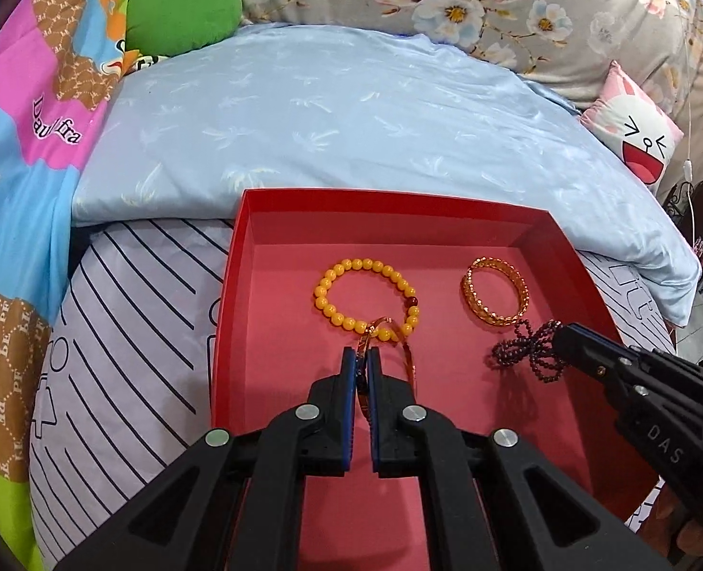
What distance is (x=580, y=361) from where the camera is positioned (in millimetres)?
114

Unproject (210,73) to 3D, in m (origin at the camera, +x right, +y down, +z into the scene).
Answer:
(-0.221, -0.325, 0.327)

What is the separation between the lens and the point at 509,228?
216 mm

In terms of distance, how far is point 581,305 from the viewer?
0.564 feet

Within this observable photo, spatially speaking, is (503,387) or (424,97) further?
(424,97)

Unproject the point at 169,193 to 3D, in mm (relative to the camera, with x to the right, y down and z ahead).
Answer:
(-131, -65, 174)

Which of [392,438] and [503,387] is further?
[503,387]

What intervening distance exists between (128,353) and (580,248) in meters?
0.406

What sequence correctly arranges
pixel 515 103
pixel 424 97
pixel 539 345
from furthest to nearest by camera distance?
pixel 515 103, pixel 424 97, pixel 539 345

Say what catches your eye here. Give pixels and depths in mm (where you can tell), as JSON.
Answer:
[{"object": "orange bead bracelet", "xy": [366, 298]}, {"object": "gold cuff", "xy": [497, 293], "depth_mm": 205}, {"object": "dark bead string", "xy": [528, 351]}]

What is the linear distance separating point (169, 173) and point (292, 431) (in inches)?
7.96

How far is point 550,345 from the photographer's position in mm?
146

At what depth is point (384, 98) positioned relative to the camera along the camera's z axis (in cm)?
31.4

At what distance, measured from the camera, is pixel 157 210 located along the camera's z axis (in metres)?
0.180

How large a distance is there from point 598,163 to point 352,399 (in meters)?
0.673

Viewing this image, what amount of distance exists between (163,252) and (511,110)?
0.602m

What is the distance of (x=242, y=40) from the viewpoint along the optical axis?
48.0 cm

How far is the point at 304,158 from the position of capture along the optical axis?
0.210 metres
